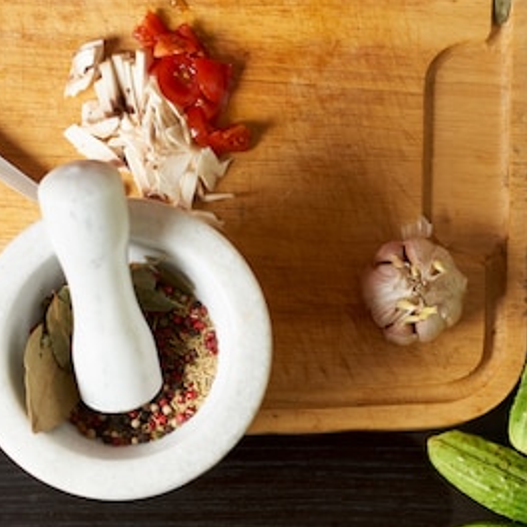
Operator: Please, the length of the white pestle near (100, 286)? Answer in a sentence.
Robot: In the real world, the longest dimension of the white pestle near (100, 286) is about 11.2 centimeters.
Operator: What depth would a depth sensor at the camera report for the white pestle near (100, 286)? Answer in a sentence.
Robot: The estimated depth of the white pestle near (100, 286) from the camera is 91.8 centimeters.
